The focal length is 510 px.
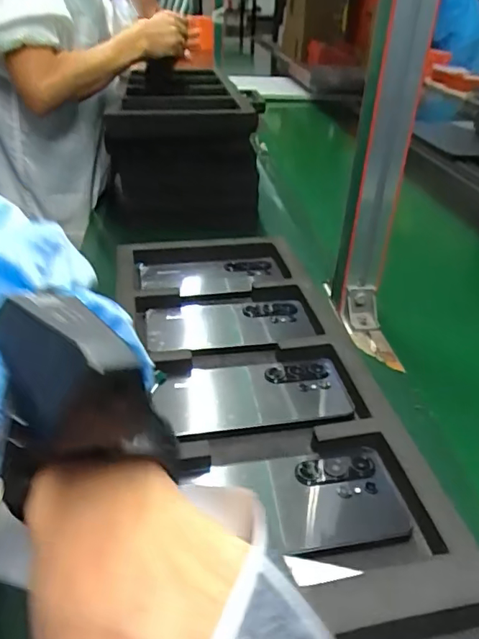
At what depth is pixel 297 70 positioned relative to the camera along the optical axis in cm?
197.3

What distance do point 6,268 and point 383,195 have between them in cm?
64.9

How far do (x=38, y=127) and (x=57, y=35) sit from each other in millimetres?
144

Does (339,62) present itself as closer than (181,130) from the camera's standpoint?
No

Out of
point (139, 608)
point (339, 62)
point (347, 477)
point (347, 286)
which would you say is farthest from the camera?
point (339, 62)

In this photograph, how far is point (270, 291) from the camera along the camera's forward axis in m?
0.573

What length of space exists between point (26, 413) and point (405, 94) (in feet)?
2.075

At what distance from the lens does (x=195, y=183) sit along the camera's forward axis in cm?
79.4

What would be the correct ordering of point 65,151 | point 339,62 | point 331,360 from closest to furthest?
1. point 331,360
2. point 65,151
3. point 339,62

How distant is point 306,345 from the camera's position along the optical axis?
49.5cm

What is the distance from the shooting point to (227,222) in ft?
2.833

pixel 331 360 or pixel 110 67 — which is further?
pixel 110 67

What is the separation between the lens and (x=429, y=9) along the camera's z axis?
0.503m

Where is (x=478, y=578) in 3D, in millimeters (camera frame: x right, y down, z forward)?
(95, 103, 202)

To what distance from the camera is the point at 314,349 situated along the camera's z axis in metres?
0.491

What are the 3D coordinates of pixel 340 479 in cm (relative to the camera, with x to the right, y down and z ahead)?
(7.3, 11.5, 36.7)

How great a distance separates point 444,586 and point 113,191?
2.549 ft

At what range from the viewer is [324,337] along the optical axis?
1.616 ft

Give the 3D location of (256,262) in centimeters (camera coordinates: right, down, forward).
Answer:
(2.2, -7.3, 64.9)

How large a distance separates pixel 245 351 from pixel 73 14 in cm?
56.3

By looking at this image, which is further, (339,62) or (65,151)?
(339,62)

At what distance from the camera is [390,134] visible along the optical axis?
710 millimetres

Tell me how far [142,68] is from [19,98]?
23.1 cm
